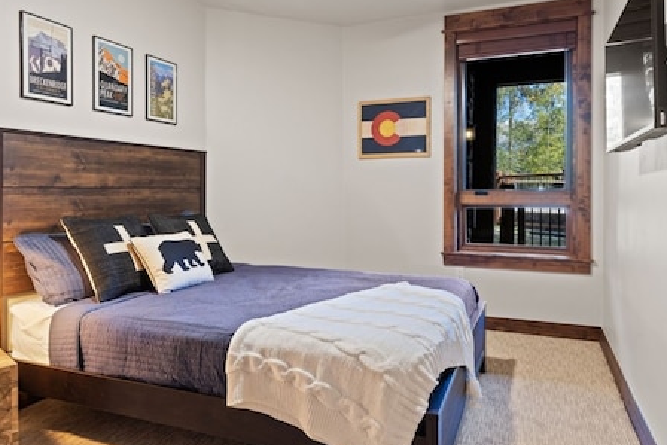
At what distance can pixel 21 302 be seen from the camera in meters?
2.51

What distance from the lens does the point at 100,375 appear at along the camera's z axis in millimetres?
2208

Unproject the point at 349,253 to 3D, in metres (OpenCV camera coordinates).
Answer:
(0.16, 0.30, 4.69)

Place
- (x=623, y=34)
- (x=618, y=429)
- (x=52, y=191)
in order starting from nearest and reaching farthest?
(x=623, y=34) → (x=618, y=429) → (x=52, y=191)

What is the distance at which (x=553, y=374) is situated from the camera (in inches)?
121

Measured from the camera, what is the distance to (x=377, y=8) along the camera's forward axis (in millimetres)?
4063

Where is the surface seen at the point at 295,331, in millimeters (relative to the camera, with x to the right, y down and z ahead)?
(-147, 422, 1872)

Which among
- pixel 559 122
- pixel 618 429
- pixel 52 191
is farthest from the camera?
pixel 559 122

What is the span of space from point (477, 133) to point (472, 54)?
70cm

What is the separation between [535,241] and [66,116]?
370 cm

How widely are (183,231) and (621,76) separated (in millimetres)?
2609

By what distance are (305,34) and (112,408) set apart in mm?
3536

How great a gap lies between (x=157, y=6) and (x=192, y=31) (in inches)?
16.4

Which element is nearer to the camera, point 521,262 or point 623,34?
point 623,34

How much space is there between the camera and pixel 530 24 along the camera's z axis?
12.7 feet

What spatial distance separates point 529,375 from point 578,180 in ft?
5.56

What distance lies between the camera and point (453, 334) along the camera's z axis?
6.72 ft

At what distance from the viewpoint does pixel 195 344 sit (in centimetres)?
198

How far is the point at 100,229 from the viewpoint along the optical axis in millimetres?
2720

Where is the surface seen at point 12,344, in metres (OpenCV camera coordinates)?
(-1.66, 0.63, 2.50)

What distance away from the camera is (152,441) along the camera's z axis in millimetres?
2307

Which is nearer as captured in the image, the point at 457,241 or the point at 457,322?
the point at 457,322
